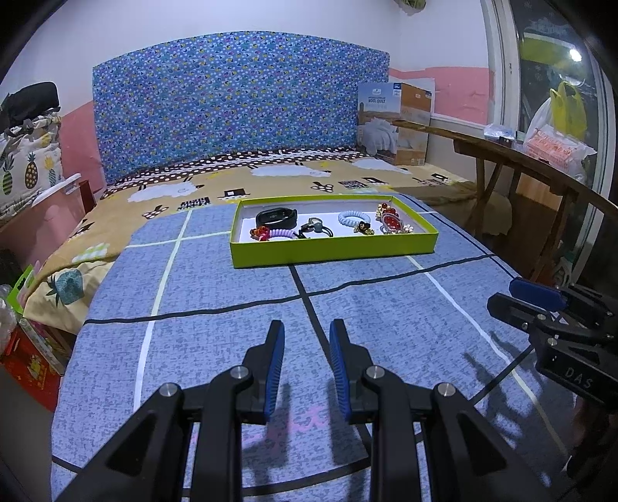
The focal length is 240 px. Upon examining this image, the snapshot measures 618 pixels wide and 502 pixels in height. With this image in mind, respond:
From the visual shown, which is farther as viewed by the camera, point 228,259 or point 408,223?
point 408,223

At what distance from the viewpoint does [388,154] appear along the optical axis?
1.232 meters

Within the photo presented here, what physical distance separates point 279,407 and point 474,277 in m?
0.279

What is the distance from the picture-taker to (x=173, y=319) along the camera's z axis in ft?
0.649

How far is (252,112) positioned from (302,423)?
1.454 metres

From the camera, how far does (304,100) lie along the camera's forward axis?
3.950 ft

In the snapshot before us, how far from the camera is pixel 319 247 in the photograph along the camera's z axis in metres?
0.270

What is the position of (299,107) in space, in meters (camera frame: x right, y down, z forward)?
(-0.037, -0.967, 1.222)

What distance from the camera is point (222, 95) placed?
1.026 m

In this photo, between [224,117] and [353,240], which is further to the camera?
[224,117]

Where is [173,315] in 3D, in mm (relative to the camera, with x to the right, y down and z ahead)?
(-129, 49, 203)

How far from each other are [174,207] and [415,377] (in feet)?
2.349

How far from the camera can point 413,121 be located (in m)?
1.089

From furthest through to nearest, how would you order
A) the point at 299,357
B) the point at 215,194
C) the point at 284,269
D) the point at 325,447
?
the point at 215,194 > the point at 284,269 > the point at 299,357 > the point at 325,447

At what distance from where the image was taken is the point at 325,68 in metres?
1.110

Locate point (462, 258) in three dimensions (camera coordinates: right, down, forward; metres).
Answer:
(0.231, -0.010, 0.296)

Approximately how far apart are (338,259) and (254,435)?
0.702 feet

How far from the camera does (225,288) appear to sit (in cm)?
24.2

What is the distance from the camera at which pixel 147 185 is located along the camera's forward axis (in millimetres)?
879

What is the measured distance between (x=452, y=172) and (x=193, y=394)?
1.560m

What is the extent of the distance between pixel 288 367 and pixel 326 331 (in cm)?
4.7

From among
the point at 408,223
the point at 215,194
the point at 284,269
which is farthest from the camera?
the point at 215,194

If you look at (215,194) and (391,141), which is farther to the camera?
(391,141)
